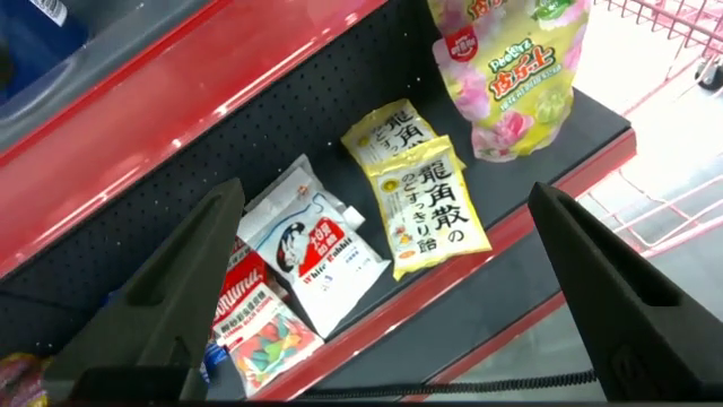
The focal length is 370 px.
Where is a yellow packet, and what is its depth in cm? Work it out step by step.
Location: (435, 232)
Edge pixels: (383, 219), (467, 192)
Size in pixels = √((467 − 383)² + (219 − 192)²) = 88 px
Actual size ≈ 12.1 cm
Depth = focal length × actual size ÷ size in pixels = 370 × 12.1 ÷ 88 = 50.9 cm
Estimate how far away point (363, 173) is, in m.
0.604
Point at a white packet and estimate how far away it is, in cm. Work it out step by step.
Location: (295, 230)
Edge pixels: (265, 199), (357, 301)
Size in pixels = √((357 − 265)² + (301 − 199)²) = 137 px
Actual size ≈ 20.9 cm
Depth = focal length × actual size ÷ size in pixels = 370 × 20.9 ÷ 137 = 56.4 cm
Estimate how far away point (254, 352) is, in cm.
51.4
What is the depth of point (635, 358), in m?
0.081
